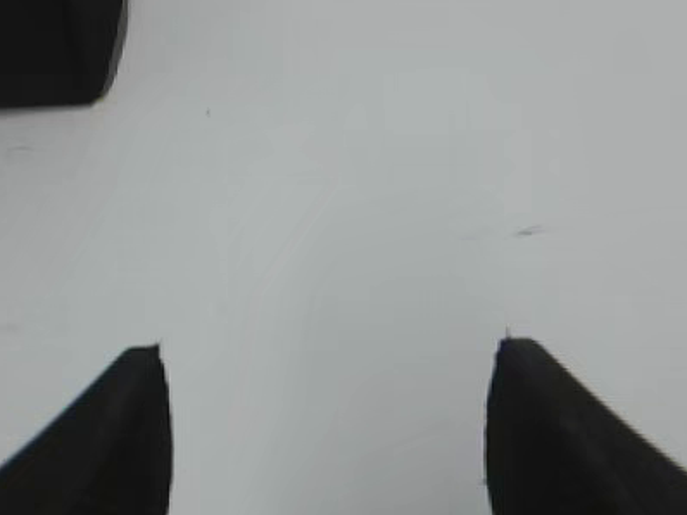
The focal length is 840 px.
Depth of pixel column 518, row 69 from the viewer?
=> 16.5 in
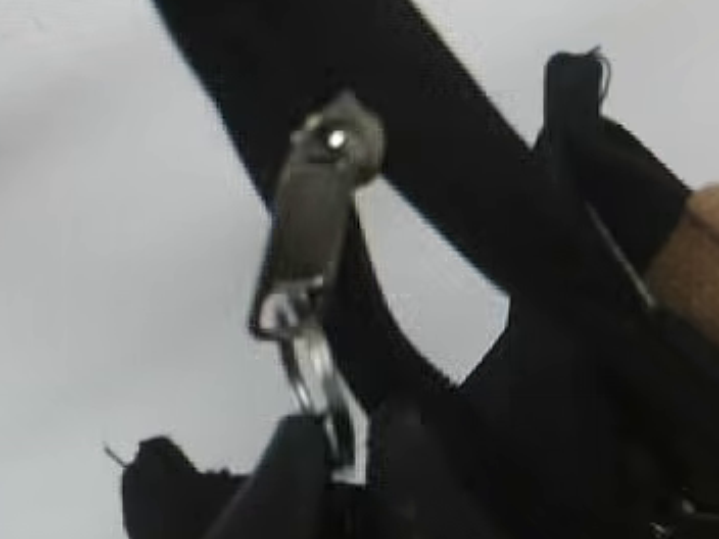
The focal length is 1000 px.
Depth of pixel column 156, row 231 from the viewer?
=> 15.8 in
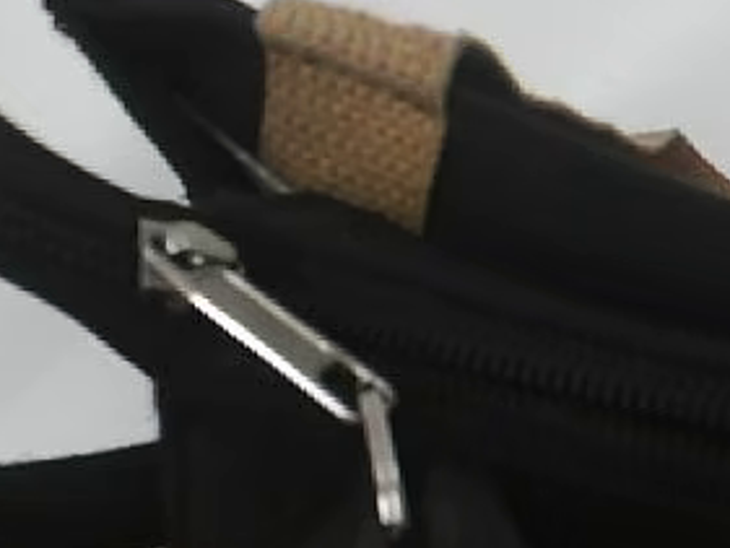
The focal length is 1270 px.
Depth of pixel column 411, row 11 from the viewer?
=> 16.2 in
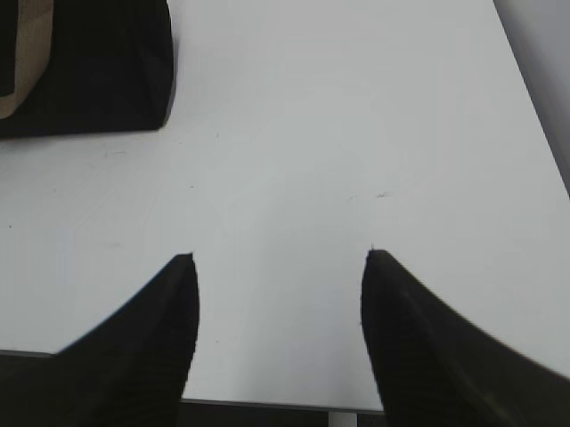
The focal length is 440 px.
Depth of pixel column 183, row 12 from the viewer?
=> 19.8 in
